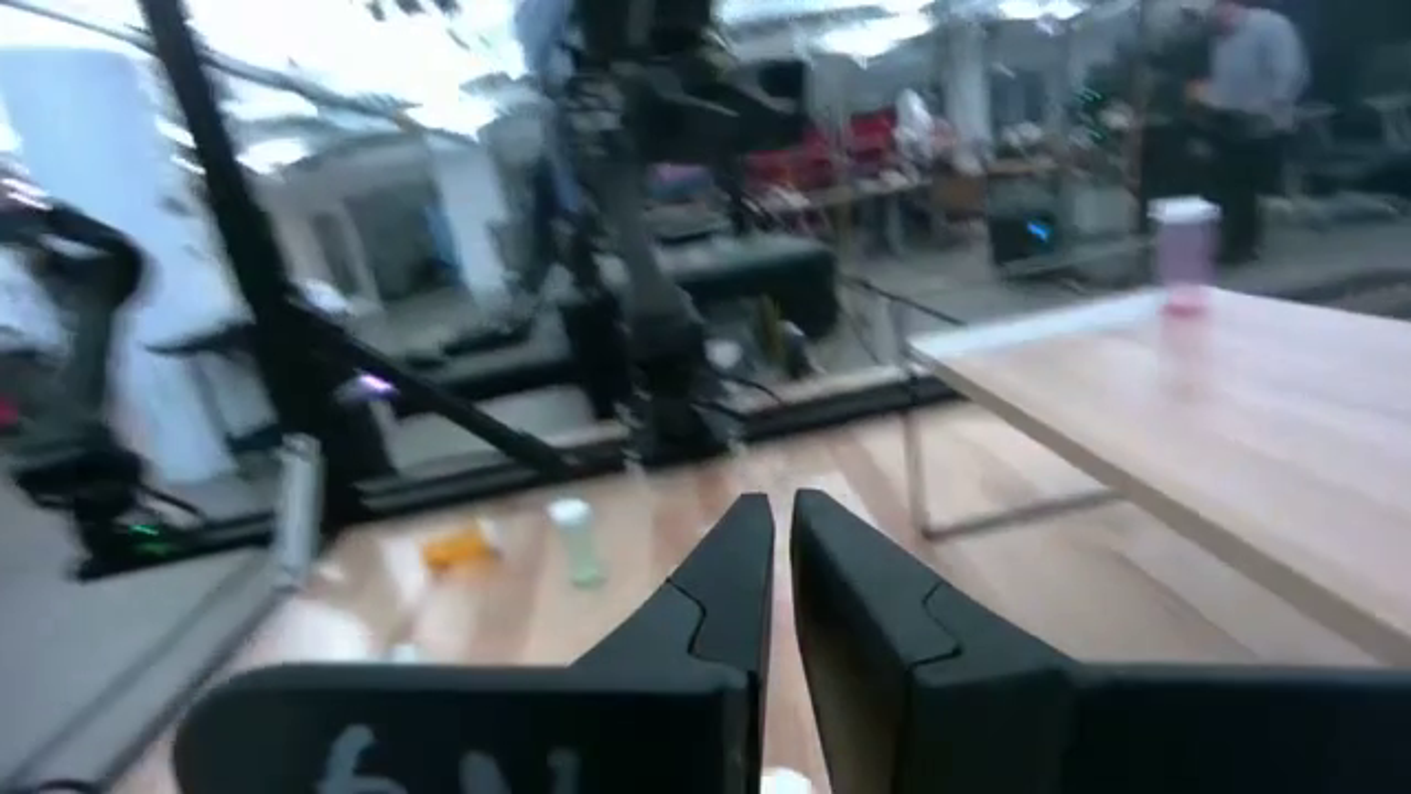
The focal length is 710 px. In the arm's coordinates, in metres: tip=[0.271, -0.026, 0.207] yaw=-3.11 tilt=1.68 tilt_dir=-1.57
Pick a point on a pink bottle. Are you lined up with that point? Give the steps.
Pink bottle: pixel (1187, 217)
Spot straight below the gripper: below the image
Offset right in the image ≈ 0.261 m
Offset up in the image ≈ 0.310 m
Image right, in the arm's axes = (cos(yaw), sin(yaw)) = (cos(-3.11), sin(-3.11)) = (-1.000, -0.032)
Image up, in the arm's axes = (-sin(yaw), cos(yaw)) = (0.032, -1.000)
Move = offset right × image right + offset up × image up = 0.261 × (-1.000, -0.032) + 0.310 × (0.032, -1.000) = (-0.251, -0.318) m
New position = tip + move = (0.271, -0.026) + (-0.251, -0.318) = (0.020, -0.344) m
Distance to move = √((-0.251)² + (-0.318)²) = 0.405 m
Lined up (within 0.02 m)? 0.405 ≥ 0.02, so no
